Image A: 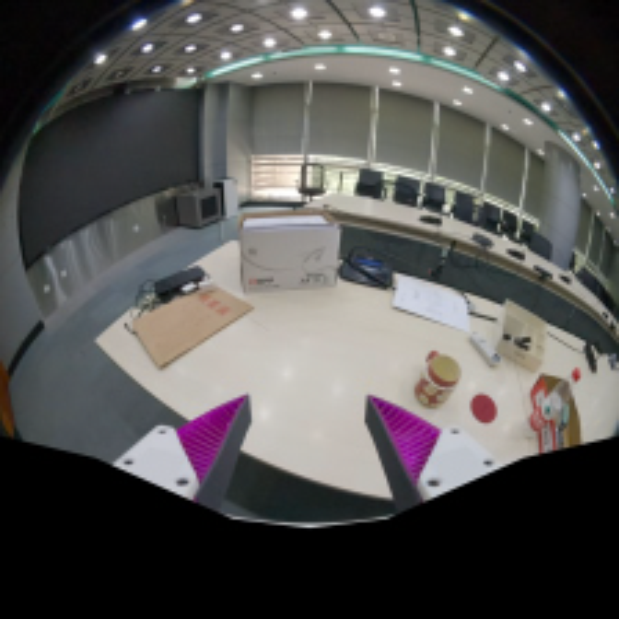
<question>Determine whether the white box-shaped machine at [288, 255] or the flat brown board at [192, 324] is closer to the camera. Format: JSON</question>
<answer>{"value": "flat brown board"}</answer>
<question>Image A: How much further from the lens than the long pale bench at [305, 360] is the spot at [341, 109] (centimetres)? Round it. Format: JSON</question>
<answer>{"value_cm": 306}</answer>
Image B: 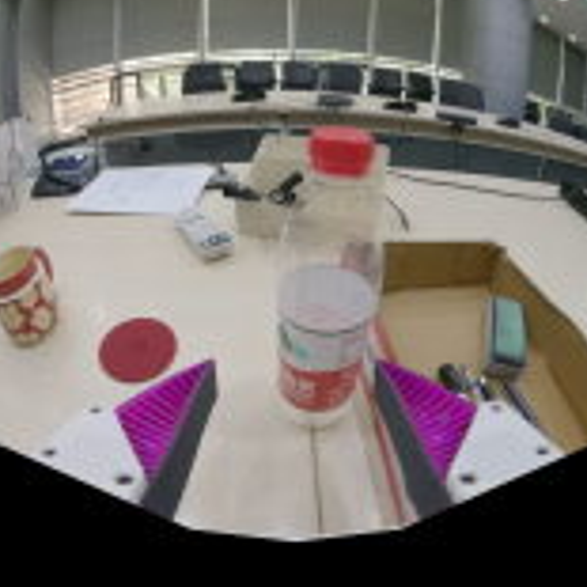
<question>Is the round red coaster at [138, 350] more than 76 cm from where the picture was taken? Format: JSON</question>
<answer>{"value": false}</answer>
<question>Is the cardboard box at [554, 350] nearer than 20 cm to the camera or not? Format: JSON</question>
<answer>{"value": false}</answer>
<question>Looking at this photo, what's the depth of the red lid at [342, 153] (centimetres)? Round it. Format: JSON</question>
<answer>{"value_cm": 14}</answer>
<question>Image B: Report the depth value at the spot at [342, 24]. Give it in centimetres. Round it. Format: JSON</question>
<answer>{"value_cm": 389}</answer>
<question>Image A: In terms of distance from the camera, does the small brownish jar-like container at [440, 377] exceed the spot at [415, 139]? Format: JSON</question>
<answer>{"value": false}</answer>
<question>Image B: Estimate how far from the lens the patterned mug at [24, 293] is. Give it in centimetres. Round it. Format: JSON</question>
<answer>{"value_cm": 27}</answer>
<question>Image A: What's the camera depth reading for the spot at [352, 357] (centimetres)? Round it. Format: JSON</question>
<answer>{"value_cm": 59}</answer>
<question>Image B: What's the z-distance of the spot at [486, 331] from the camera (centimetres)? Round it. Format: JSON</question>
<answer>{"value_cm": 33}</answer>
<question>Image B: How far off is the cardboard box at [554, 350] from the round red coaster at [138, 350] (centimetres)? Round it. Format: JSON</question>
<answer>{"value_cm": 46}</answer>
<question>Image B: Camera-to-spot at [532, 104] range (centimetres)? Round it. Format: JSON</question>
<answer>{"value_cm": 438}</answer>
